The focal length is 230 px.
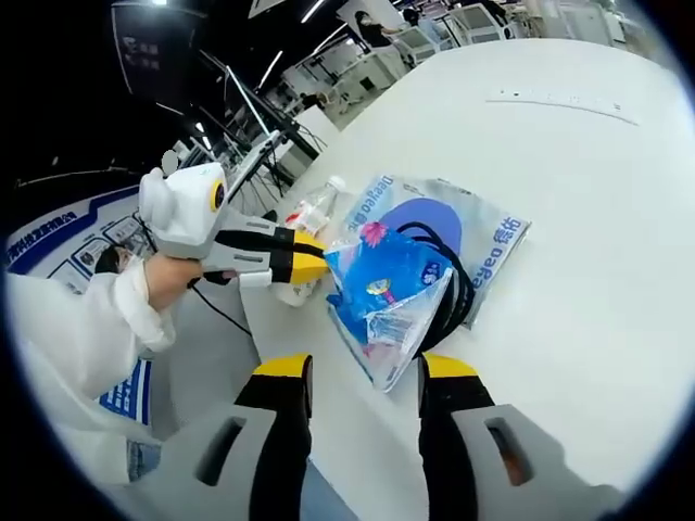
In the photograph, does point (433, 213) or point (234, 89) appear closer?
point (433, 213)

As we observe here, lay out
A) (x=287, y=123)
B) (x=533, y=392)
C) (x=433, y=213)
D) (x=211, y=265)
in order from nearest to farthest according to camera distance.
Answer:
1. (x=533, y=392)
2. (x=211, y=265)
3. (x=433, y=213)
4. (x=287, y=123)

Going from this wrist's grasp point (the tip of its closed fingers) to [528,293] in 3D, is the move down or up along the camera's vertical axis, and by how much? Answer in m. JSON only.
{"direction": "up", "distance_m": 0.024}

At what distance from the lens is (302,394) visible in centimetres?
7.1

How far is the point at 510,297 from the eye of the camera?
15.1 cm

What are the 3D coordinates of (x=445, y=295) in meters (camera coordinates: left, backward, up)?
(-0.065, -0.162, -0.032)

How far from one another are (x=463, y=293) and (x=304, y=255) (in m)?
0.146

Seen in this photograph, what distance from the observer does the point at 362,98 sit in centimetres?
376.9

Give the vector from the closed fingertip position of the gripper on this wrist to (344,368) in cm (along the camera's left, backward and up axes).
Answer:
(2.6, -8.2, -6.0)

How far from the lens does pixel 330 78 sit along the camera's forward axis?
12.765 feet

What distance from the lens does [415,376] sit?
0.166 m

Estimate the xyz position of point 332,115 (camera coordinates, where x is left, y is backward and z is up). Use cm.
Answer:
(52.0, -395.9, 274.8)

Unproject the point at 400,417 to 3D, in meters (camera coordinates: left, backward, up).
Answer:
(-0.034, -0.151, -0.134)

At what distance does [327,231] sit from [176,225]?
0.243 metres

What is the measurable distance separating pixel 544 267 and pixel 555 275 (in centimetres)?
1.2

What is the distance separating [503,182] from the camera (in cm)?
20.6

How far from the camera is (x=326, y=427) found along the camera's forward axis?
180 mm

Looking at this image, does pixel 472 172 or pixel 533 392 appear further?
pixel 472 172

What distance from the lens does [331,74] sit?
3.819 metres

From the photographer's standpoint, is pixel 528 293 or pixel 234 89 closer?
pixel 528 293

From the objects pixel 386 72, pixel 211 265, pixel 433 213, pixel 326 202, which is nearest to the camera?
pixel 211 265

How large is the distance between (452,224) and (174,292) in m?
0.286

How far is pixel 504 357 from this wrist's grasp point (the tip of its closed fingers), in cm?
9.7

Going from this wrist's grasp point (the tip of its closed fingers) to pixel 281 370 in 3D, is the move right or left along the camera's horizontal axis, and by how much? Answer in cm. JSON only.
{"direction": "left", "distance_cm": 4.5}

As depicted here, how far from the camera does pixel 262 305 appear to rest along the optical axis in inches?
14.77

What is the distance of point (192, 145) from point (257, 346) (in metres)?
4.802

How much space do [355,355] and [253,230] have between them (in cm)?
16.1
